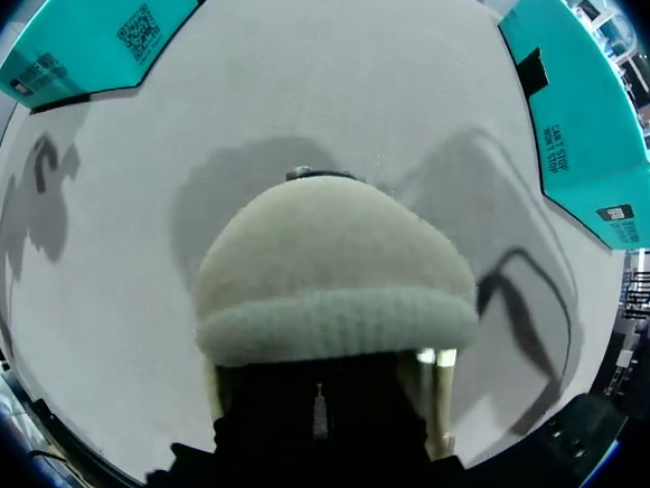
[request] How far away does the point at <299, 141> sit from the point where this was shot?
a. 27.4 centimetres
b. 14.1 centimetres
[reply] b
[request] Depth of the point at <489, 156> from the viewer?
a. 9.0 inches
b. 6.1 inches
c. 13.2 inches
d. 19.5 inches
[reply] b
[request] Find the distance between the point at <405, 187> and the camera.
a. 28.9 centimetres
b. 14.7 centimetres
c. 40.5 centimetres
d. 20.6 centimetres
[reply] b
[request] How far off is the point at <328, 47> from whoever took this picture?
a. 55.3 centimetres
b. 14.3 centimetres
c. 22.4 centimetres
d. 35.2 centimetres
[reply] b
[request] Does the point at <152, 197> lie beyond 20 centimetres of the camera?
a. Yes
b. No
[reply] b
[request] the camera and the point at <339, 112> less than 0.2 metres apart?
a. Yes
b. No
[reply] a
